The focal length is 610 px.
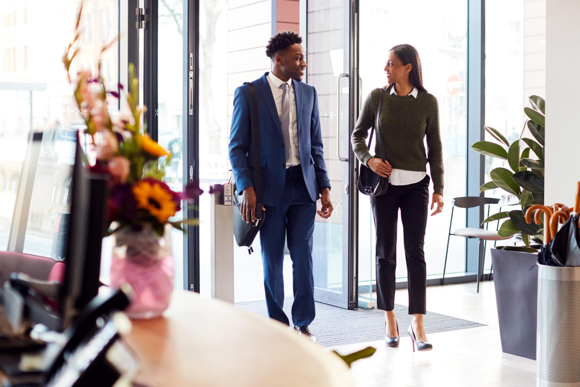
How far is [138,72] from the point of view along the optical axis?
3.92 m

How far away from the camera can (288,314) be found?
4.26 meters

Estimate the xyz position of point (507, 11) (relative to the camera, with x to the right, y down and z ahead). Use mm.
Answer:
(2138, -1789, 6020)

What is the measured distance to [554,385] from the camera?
8.55 ft

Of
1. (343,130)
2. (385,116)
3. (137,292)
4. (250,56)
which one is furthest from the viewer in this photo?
(250,56)

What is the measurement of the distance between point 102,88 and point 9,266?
1.07 feet

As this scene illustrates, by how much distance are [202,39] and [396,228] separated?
4495 millimetres

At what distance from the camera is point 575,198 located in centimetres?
272

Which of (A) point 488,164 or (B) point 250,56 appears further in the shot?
(B) point 250,56

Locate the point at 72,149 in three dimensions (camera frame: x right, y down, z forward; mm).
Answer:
(-234, -47, 658)

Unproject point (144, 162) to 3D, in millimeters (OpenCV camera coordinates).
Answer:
(-214, -45, 896)

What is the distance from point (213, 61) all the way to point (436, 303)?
4.09 metres

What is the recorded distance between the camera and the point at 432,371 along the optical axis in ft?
9.80

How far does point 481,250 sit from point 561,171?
2.24 metres

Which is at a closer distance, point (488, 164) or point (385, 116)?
point (385, 116)

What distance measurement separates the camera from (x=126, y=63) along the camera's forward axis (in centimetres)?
395

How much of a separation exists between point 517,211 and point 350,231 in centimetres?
140

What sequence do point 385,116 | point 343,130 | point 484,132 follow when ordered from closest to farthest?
point 385,116
point 343,130
point 484,132

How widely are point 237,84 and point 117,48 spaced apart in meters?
3.92

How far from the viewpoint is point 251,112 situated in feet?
10.6

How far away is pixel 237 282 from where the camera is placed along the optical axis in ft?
18.1

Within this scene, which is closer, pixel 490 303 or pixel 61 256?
pixel 61 256

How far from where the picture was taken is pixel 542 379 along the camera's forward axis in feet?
8.70
